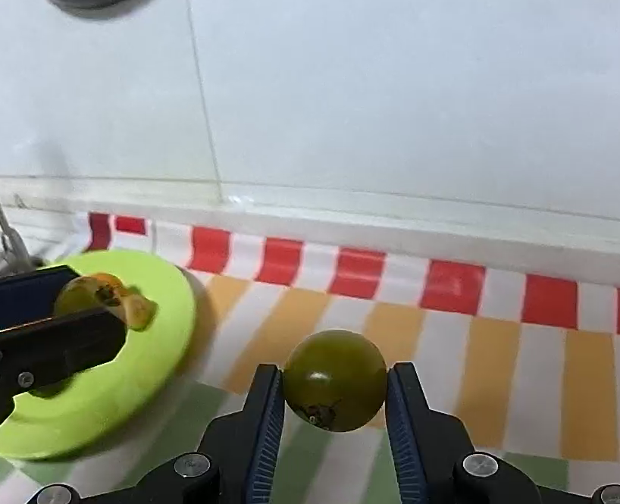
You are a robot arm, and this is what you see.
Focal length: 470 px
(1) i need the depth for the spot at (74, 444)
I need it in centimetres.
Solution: 23.4cm
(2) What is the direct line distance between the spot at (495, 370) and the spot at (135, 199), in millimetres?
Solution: 354mm
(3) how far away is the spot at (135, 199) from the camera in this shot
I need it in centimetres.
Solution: 43.5cm
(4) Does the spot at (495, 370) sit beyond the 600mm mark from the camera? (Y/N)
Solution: N
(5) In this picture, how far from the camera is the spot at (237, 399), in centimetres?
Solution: 28.1cm
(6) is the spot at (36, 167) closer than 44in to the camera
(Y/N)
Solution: Y
